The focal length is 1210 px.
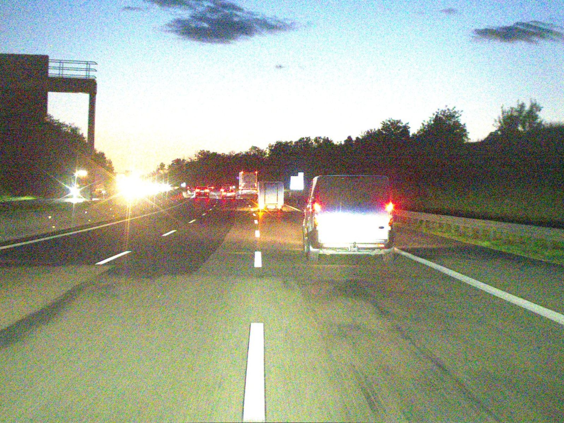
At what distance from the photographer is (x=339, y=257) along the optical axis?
95.1 feet

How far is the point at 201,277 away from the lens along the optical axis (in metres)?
22.1

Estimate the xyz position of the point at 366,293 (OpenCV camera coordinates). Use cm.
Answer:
(133, 129, 1913)

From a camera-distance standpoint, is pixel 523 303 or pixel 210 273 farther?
pixel 210 273

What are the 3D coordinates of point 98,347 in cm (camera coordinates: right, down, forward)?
(-185, 136, 1215)

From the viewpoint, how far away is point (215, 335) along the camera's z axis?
520 inches

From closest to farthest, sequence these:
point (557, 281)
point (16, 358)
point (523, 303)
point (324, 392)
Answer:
1. point (324, 392)
2. point (16, 358)
3. point (523, 303)
4. point (557, 281)

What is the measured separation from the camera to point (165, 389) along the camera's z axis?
9615 mm

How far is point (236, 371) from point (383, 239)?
1507 cm

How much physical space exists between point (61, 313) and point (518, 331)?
566cm

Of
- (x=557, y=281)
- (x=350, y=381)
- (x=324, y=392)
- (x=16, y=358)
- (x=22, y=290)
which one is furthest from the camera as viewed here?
(x=557, y=281)

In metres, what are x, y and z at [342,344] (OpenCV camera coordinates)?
(0.63, 1.38, 12.58)

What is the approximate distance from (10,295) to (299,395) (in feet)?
31.0

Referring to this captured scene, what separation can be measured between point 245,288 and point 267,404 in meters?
10.8

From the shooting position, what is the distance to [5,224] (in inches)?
1524

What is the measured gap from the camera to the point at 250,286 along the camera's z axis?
20.1m

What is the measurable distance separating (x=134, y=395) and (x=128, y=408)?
0.68m

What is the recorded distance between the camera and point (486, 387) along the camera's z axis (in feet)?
31.9

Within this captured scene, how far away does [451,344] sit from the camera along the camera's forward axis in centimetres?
1261

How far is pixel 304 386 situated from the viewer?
9.77 metres

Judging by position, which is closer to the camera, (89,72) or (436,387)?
(436,387)

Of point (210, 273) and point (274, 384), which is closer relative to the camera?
point (274, 384)

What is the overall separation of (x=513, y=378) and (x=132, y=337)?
4.50 metres
